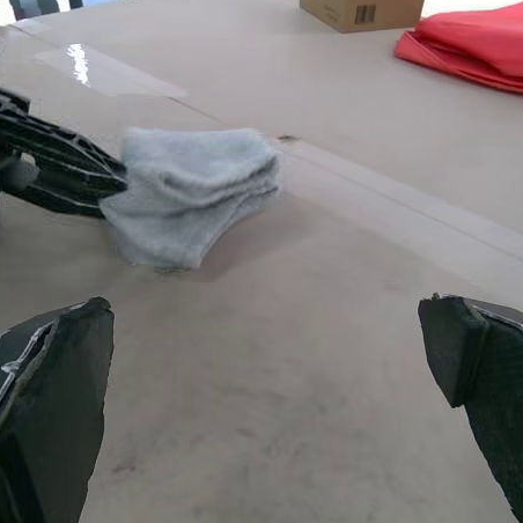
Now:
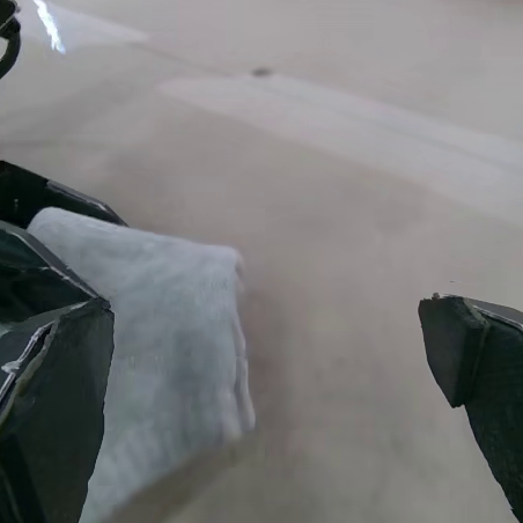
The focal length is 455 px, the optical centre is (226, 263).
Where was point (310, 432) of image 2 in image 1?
[314, 458]
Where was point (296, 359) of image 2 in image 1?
[305, 393]
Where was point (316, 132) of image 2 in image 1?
[330, 195]
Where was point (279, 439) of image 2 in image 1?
[287, 462]
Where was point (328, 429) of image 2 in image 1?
[330, 457]
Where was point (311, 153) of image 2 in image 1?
[325, 213]
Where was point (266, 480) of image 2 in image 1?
[274, 497]
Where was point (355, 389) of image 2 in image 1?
[356, 425]
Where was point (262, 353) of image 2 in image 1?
[274, 385]
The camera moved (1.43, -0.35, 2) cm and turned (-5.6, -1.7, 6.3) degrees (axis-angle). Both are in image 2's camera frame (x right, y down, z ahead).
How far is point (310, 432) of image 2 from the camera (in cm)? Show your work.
In image 1: (314, 458)
Lens distortion: small
With the camera's turn undone = (314, 458) rotated by (5.6, 1.7, -6.3) degrees = (343, 397)
Shift in y = 397 - 432 = -35 px
Pixels from centre = 397 - 263 = 134 px
Depth = (focal length · move down - pixels from centre · move ahead) / shift = (455 · (-0.35) - 134 · 2) / (-35) = (-159.25 - 268) / (-35) = -427.25 / (-35) = 12.2 cm
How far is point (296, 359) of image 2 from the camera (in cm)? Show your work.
In image 1: (305, 393)
Lens distortion: small
With the camera's turn undone = (305, 393) rotated by (5.6, 1.7, -6.3) degrees = (328, 337)
Shift in x = 328 - 296 = 32 px
Pixels from centre = 328 - 226 = 102 px
Depth = (focal length · move right - pixels from centre · move ahead) / shift = (455 · 1.43 - 102 · 2) / 32 = (650.65 - 204) / 32 = 446.65 / 32 = 14.0 cm
